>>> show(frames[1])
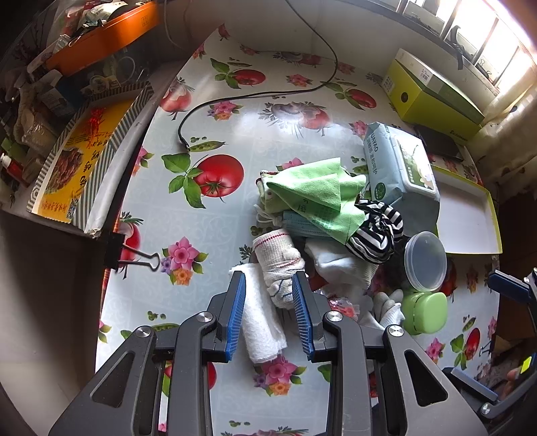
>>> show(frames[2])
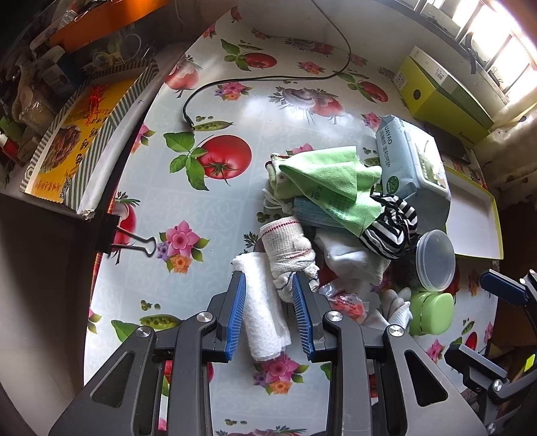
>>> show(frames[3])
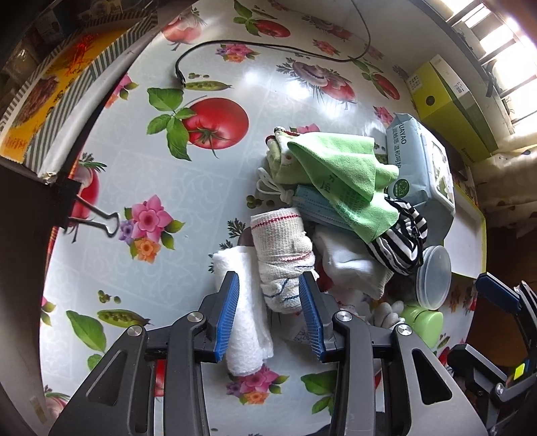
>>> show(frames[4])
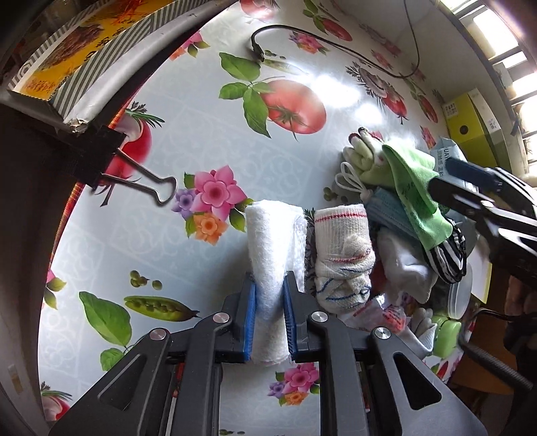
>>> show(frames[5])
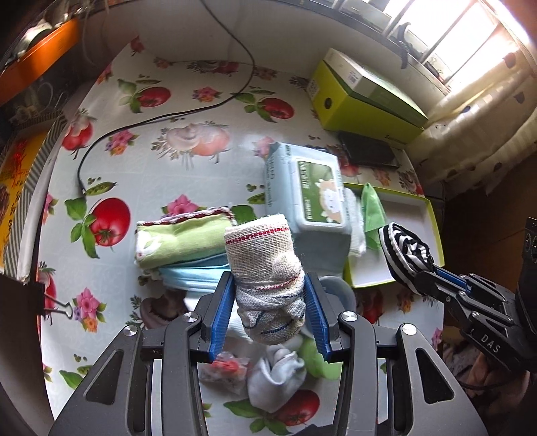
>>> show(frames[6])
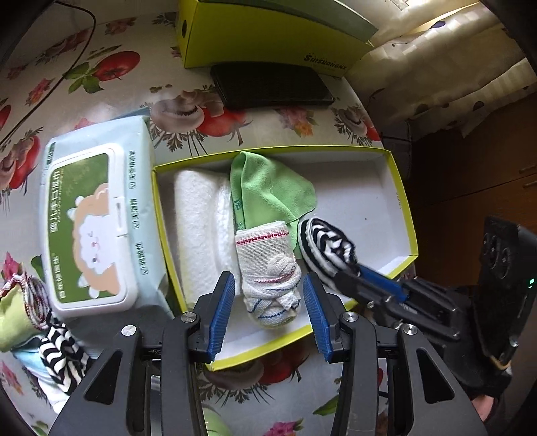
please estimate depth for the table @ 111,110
14.4 centimetres
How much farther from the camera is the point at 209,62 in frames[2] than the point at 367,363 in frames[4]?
21.8 centimetres
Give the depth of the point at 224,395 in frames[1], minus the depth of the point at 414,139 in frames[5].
-25.4 centimetres
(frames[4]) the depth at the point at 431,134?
25.9 centimetres
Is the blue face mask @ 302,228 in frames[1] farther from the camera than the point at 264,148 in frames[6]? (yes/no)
Yes
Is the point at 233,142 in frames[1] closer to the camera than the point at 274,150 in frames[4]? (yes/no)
No
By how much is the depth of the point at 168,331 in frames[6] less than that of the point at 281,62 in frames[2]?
25.1 centimetres
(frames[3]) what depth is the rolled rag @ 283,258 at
14.1 centimetres
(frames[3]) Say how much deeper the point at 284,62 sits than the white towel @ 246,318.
8.7 centimetres
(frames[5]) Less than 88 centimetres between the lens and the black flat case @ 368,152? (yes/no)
Yes
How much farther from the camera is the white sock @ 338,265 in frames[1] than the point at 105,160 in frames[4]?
6.9 centimetres
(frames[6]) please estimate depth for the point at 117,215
8.7 centimetres
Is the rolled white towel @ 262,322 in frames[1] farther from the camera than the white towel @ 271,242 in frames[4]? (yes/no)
Yes
